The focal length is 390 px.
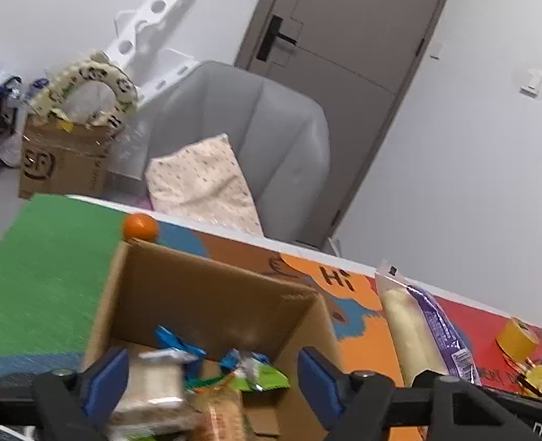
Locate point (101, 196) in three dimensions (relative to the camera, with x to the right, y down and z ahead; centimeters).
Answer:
(-76.2, -12.2, 166.4)

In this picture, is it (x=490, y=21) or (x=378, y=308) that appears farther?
(x=490, y=21)

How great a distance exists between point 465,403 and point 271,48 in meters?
1.891

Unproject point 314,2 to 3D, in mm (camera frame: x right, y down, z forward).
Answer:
(241, -1046, 1683)

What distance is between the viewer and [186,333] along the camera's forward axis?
11.92 inches

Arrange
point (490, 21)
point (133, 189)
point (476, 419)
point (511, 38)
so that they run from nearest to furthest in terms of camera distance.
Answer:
point (476, 419)
point (511, 38)
point (490, 21)
point (133, 189)

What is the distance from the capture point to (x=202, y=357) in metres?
0.301

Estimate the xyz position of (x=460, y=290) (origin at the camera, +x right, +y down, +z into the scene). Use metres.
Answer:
(0.685, 0.228, 1.277)

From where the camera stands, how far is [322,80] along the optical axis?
6.181ft

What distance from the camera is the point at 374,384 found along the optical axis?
94 mm

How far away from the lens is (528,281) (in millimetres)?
1012

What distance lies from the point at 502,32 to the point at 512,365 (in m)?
1.392

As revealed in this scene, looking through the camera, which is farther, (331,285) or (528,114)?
(528,114)

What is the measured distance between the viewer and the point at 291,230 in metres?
1.046

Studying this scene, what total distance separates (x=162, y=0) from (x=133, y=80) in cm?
40.1

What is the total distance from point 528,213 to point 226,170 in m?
0.962

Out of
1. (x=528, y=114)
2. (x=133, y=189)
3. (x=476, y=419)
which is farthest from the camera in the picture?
(x=133, y=189)

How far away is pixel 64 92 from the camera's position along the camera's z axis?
1343 millimetres

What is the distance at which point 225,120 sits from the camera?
103.9cm

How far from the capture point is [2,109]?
58.93 inches

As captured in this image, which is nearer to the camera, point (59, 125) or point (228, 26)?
point (59, 125)

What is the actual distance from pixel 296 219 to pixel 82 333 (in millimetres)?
785

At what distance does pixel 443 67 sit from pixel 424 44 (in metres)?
0.256
